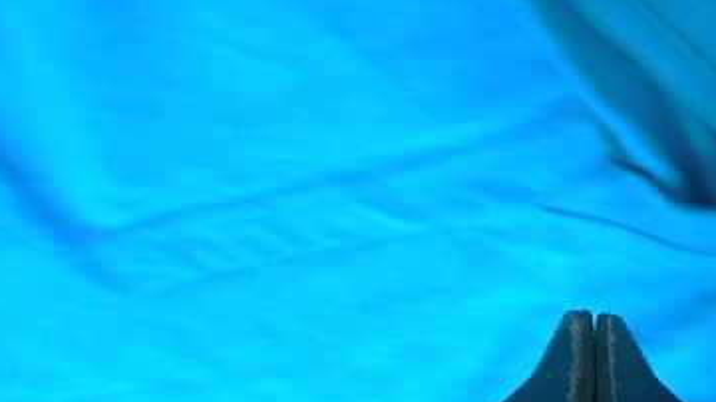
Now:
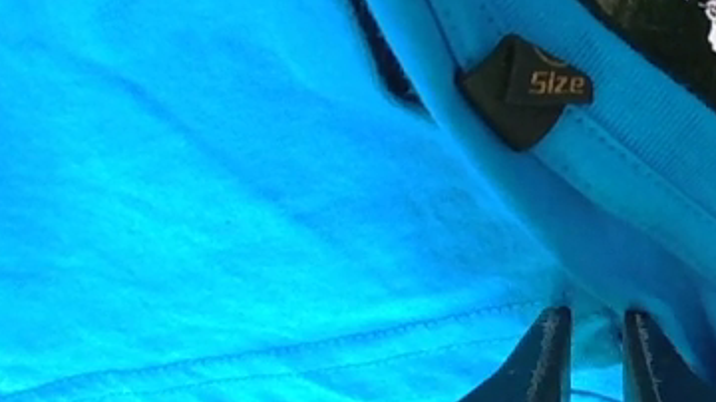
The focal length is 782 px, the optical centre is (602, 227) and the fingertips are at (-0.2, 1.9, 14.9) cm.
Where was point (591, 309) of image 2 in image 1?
[598, 133]
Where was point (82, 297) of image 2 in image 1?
[179, 133]
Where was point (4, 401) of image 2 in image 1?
[108, 236]
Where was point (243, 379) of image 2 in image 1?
[309, 209]
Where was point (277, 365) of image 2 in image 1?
[332, 197]
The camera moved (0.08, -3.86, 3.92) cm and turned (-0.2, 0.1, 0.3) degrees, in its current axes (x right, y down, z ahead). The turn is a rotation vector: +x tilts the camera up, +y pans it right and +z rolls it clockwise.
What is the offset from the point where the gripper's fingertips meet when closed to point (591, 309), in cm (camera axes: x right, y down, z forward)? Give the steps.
Match in image 1: (598, 133)
Lens distortion: small
Corrected for the turn = (598, 133) rotated by (0.2, -0.1, -0.3) degrees = (596, 130)
Disparity in y = 130 − 309 = -179 px
Pixels from centre = 130 − 227 = -97 px
Depth = (focal length × move down − pixels from centre × move ahead) / disparity = (782 × (-3.86) − (-97) × 3.92) / (-179) = (-3018.52 − (-380.24)) / (-179) = -2638.28 / (-179) = 14.7 cm
Right of the camera = (x − centre x) × depth / focal length = (591 − 602) × 14.7 / 782 = -0.2 cm
Down from the camera = (y − centre y) × depth / focal length = (309 − 227) × 14.7 / 782 = 1.5 cm
Offset = (right, down, depth) − fingertips = (-0.2, 1.5, 14.7) − (-0.2, 1.9, 14.9) = (0.0, -0.4, -0.2) cm
If I closed now, would that point be between the fingertips? yes
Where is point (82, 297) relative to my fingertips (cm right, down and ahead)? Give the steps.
Match in image 1: (179, 133)
Lens distortion: small
Corrected for the turn = (179, 133) rotated by (0.2, -0.1, -0.3) degrees = (177, 132)
Disparity in y = 132 − 297 = -165 px
Pixels from centre = 132 − 227 = -95 px
Depth = (focal length × move down − pixels from centre × move ahead) / disparity = (782 × (-3.86) − (-95) × 3.92) / (-165) = (-3018.52 − (-372.4)) / (-165) = -2646.12 / (-165) = 16.0 cm
Right of the camera ≈ -10.8 cm
Down from the camera ≈ 1.5 cm
Offset = (right, down, depth) − fingertips = (-10.8, 1.5, 16.0) − (-0.2, 1.9, 14.9) = (-10.6, -0.4, 1.1) cm
If I closed now, would that point be between the fingertips? no
